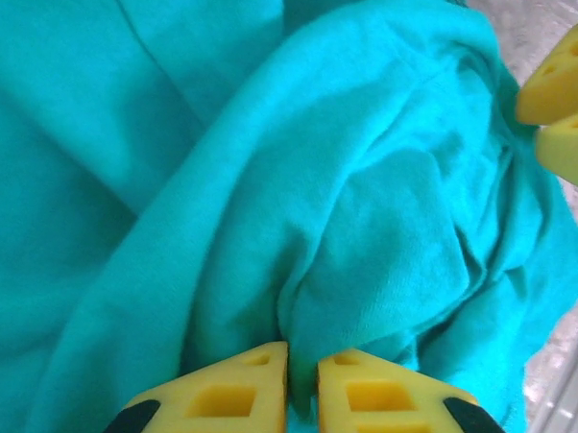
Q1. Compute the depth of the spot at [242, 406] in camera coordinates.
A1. 2.8 inches

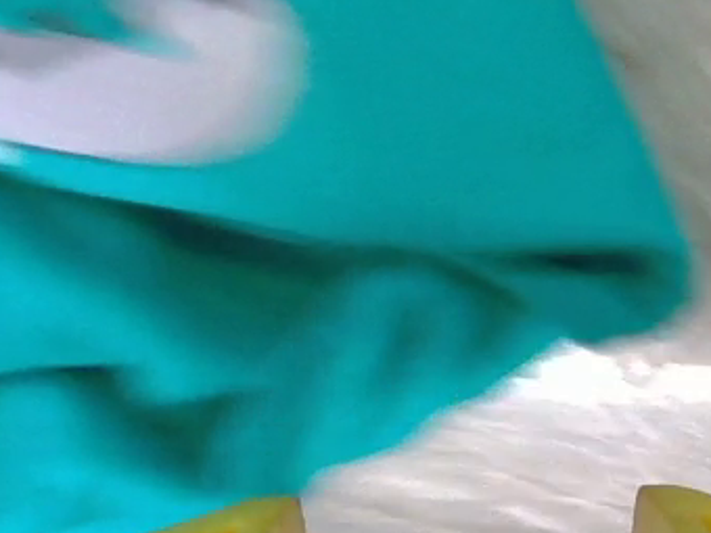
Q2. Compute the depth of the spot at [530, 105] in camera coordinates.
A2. 4.6 inches

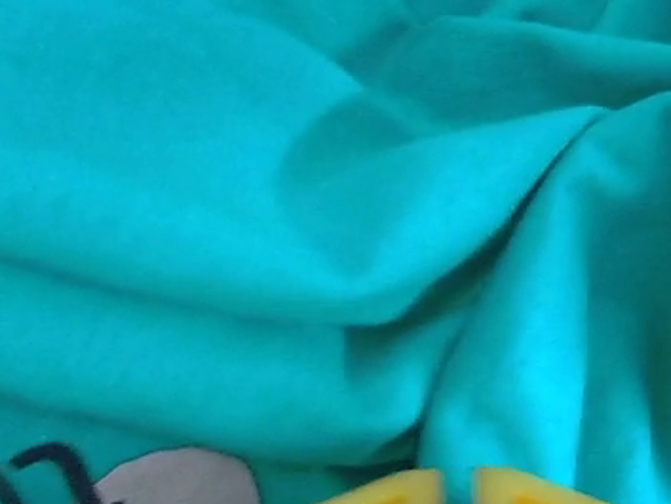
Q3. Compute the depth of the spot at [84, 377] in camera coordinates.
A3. 3.6 inches

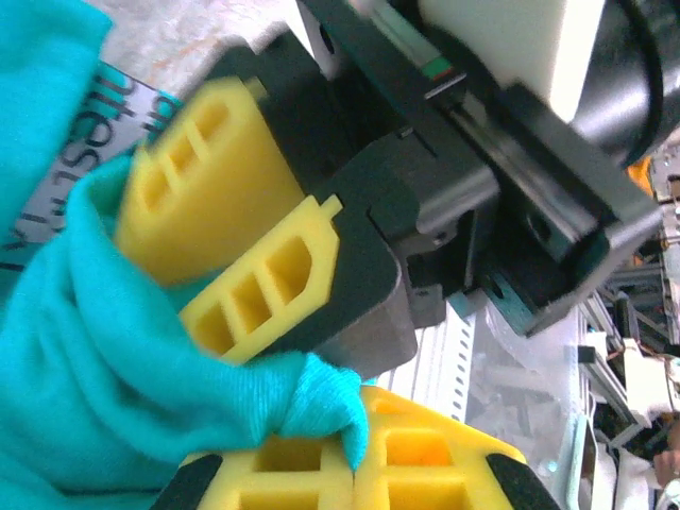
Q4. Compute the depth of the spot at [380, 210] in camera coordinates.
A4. 2.8 inches

